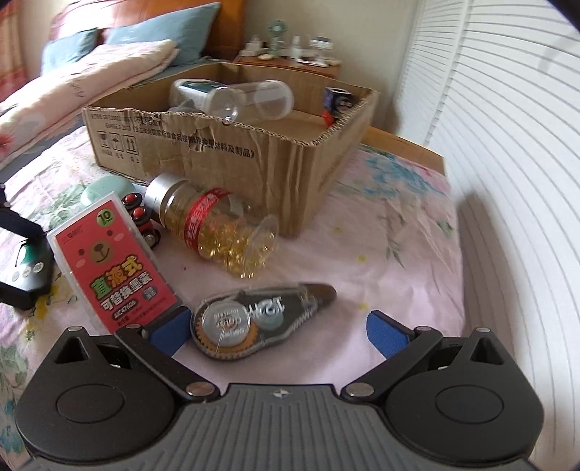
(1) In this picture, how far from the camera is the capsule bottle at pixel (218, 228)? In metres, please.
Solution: 0.153 m.
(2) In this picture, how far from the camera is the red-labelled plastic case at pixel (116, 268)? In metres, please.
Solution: 0.135 m.
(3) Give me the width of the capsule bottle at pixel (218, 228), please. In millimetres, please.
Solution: 42 mm.
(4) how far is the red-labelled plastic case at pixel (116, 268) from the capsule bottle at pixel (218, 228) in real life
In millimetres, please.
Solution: 65 mm.
